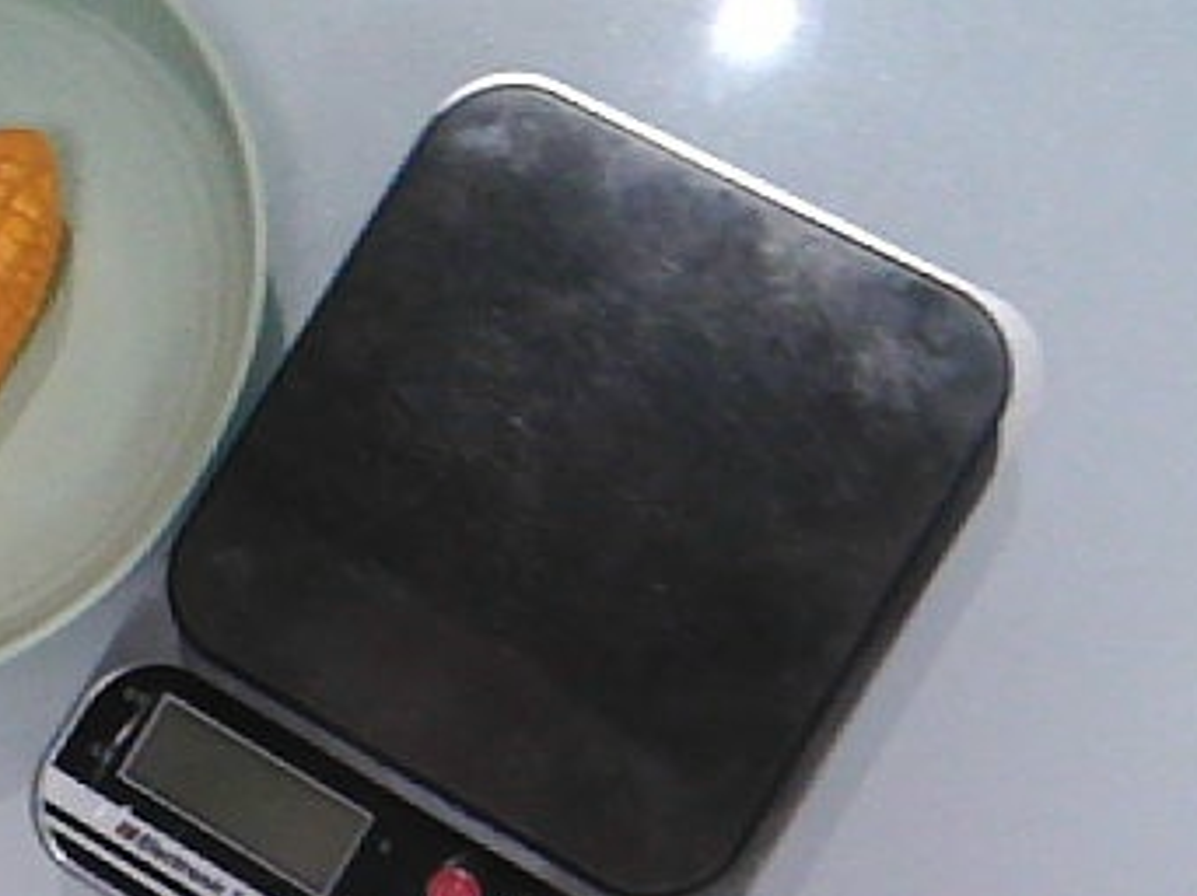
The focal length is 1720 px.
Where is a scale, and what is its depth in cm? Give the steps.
Position in the image: (614, 460)
Edge pixels: (242, 429), (814, 761)
Size in pixels = √((814 - 242)² + (761 - 429)²) = 661 px
Real size ≈ 13.9 cm
Distance from the camera = focal length · real size / size in pixels = 1720 · 13.9 / 661 = 36.2 cm
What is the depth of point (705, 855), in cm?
34.3
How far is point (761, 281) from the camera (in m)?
0.36
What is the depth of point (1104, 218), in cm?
39.2
